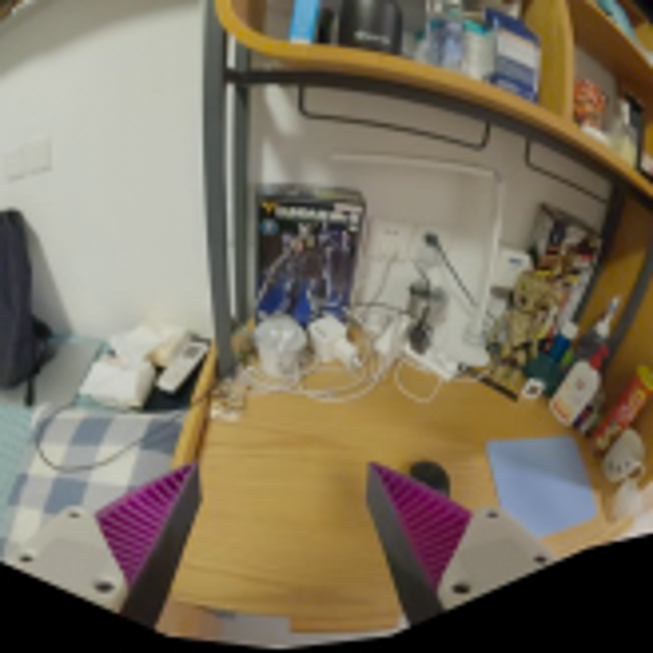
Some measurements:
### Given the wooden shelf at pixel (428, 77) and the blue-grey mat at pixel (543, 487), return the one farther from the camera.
the blue-grey mat

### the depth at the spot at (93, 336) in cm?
87.6 centimeters

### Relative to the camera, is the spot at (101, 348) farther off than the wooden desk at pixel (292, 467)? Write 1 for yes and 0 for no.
1

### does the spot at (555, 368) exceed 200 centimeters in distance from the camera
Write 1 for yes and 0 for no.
0

